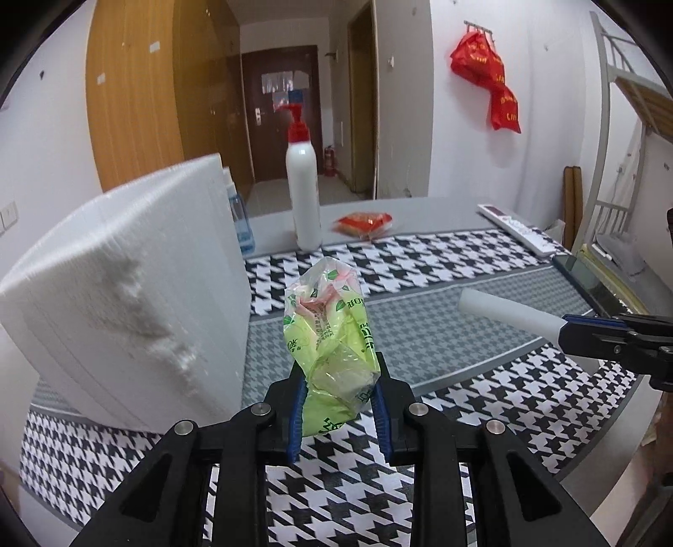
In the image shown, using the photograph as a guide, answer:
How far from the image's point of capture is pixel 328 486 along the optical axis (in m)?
0.134

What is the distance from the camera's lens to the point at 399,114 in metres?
1.348

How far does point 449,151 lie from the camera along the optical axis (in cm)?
115.4

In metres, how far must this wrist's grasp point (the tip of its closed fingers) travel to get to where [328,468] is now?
0.084

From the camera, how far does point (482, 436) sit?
0.211ft

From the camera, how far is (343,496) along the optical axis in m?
0.128

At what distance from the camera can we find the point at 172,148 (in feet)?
3.142

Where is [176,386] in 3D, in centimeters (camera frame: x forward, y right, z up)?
(10.9, -8.4, -4.9)

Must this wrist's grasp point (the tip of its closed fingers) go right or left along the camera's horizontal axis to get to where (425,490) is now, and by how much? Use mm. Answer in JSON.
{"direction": "right", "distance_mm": 22}

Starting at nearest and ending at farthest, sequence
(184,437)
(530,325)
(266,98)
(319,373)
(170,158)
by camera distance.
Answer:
(184,437) → (319,373) → (530,325) → (170,158) → (266,98)

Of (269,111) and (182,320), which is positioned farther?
(269,111)

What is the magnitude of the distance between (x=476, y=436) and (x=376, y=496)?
0.104 metres

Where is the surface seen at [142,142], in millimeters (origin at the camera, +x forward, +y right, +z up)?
(874, -1010, 774)

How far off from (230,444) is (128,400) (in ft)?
0.388

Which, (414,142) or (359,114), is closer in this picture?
(414,142)

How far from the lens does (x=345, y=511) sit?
0.119 metres

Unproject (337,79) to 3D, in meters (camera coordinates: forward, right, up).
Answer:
(2.399, -0.015, 2.636)

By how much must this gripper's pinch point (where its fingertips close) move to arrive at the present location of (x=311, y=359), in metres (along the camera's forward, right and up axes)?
(-0.027, -0.011, 0.007)

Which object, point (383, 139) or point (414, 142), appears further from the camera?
point (383, 139)

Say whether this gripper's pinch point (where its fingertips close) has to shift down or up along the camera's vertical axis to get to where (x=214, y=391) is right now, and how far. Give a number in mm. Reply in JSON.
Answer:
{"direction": "down", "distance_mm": 25}

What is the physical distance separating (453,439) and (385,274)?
0.832 ft

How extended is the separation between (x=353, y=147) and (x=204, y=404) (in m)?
2.828

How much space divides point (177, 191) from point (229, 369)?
0.124 metres

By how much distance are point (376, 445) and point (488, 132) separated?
5.302 feet

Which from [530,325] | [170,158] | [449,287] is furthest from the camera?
[170,158]

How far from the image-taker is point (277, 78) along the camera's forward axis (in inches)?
99.84

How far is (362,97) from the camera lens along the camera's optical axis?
6.760 feet
